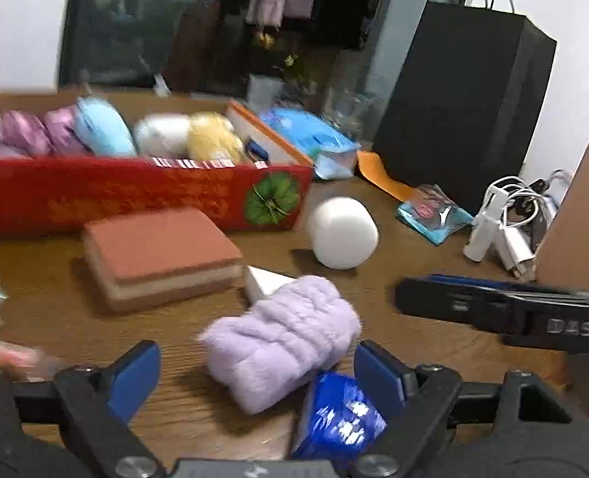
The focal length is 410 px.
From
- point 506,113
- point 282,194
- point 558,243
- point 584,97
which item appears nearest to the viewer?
point 282,194

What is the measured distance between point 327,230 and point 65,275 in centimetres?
21.3

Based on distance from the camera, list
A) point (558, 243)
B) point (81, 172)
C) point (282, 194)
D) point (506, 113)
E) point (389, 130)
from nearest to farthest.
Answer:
point (81, 172) < point (282, 194) < point (558, 243) < point (506, 113) < point (389, 130)

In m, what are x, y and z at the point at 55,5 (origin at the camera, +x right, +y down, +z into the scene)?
(-0.986, -1.005, 1.328)

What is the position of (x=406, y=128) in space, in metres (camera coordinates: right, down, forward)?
(0.194, -0.189, 0.673)

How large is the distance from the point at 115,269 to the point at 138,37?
6.247 ft

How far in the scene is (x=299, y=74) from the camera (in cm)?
374.8

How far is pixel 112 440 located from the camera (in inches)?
2.54

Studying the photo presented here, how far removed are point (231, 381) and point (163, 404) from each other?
1.57 inches

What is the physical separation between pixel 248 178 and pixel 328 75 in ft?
11.95

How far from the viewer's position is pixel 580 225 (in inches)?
16.00

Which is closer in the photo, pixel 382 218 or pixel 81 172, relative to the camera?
pixel 81 172

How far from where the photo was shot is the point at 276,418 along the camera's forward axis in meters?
0.22

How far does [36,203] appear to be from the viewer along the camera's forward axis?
275 mm

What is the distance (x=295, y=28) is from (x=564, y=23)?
7.058 feet

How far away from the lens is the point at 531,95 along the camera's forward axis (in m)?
0.52

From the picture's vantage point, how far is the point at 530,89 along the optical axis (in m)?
0.51

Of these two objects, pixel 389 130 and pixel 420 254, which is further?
pixel 389 130

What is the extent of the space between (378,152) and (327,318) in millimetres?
542

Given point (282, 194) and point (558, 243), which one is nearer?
point (282, 194)

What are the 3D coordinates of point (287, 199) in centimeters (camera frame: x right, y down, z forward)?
(-0.7, -3.8, 39.0)

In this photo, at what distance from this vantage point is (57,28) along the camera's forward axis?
4.578 ft

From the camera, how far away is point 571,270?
1.369 ft
